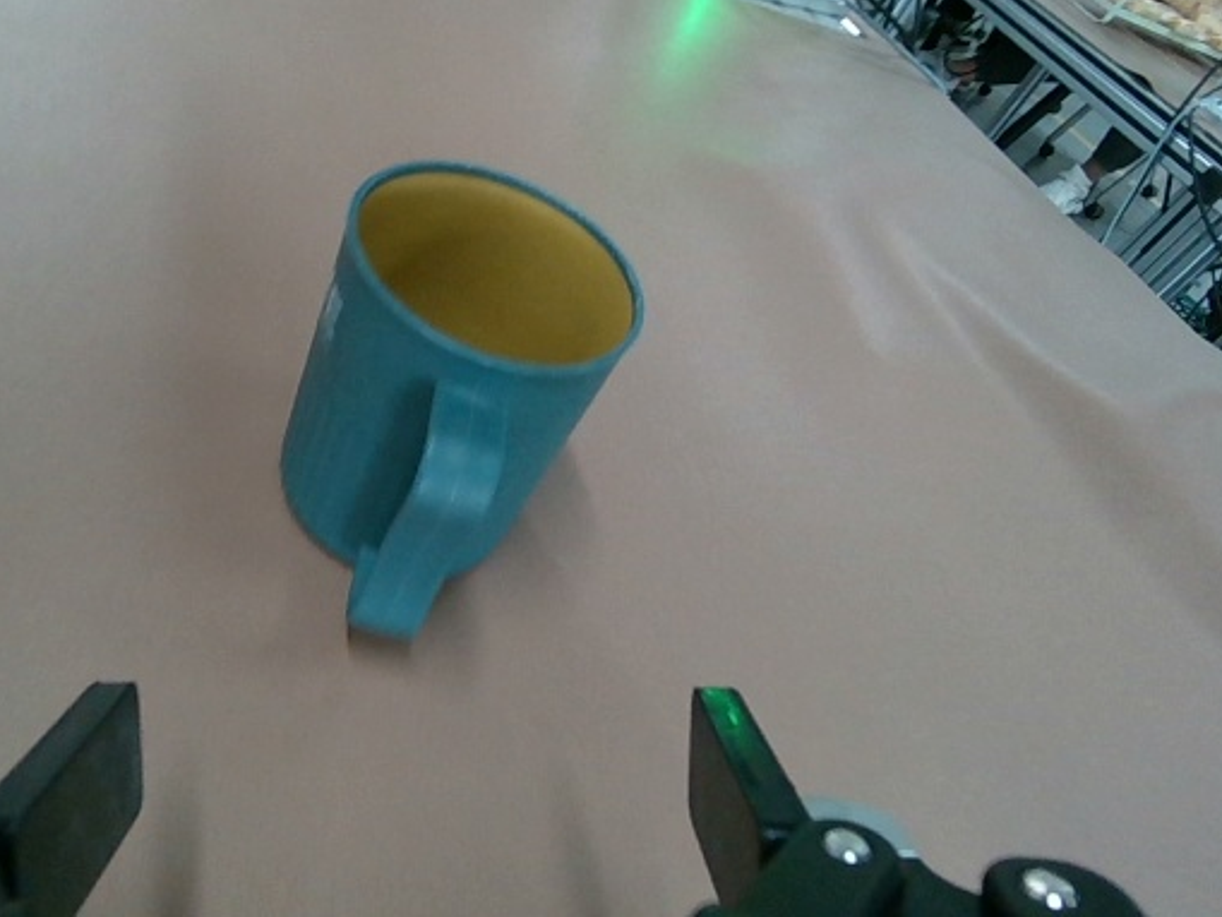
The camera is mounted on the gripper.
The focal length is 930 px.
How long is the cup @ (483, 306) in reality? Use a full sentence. In the real world, the longest dimension of the cup @ (483, 306) is about 11.9 centimetres.
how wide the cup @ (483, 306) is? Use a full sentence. The physical width of the cup @ (483, 306) comes out to 7.0 centimetres.
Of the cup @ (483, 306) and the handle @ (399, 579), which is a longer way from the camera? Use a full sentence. Of the cup @ (483, 306) and the handle @ (399, 579), the more distant from the viewpoint is the cup.
